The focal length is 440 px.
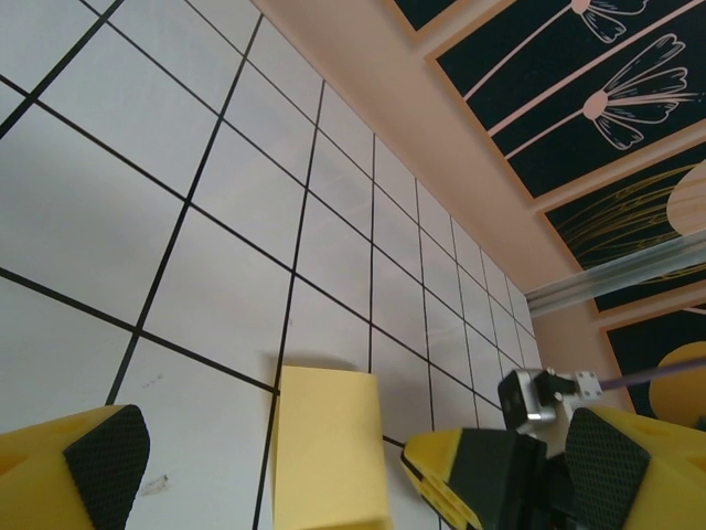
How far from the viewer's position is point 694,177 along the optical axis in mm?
679

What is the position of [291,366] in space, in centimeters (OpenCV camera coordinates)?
(-4.2, 7.0, 31.2)

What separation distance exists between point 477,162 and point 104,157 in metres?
0.55

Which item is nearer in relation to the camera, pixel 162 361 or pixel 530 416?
pixel 162 361

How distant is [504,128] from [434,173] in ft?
0.39

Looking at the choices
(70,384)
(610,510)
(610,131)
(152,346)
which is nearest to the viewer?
(610,510)

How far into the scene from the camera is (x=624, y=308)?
830 millimetres

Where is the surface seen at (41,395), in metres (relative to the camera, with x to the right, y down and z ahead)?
(-0.136, 0.056, 0.189)

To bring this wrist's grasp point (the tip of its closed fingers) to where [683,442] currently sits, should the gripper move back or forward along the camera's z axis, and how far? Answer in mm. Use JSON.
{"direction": "back", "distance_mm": 21}

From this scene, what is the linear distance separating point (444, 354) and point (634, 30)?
44.8cm

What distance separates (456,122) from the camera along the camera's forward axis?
0.62 metres

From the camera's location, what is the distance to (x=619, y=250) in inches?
32.32

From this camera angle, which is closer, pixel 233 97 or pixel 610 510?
pixel 610 510

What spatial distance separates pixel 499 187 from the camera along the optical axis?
2.334 feet

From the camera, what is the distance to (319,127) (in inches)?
18.98

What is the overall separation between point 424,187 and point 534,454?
0.46 meters

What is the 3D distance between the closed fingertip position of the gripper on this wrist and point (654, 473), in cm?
5.3

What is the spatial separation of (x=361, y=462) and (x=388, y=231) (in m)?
0.28

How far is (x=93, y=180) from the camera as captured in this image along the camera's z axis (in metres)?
0.25

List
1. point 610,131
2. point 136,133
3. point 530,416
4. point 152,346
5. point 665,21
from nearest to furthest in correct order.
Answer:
point 152,346, point 136,133, point 530,416, point 665,21, point 610,131

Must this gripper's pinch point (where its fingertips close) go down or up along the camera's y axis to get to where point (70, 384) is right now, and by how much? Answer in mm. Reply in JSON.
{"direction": "down", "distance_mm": 20}

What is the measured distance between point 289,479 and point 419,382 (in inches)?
8.04

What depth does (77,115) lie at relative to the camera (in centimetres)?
25.6

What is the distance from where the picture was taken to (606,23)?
51.2 cm

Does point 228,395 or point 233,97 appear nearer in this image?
point 228,395

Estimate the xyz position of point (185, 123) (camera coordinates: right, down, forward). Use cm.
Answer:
(-12.3, -10.7, 32.3)

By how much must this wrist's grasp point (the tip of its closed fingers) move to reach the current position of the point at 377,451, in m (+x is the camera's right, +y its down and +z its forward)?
(0.018, 0.096, 0.216)
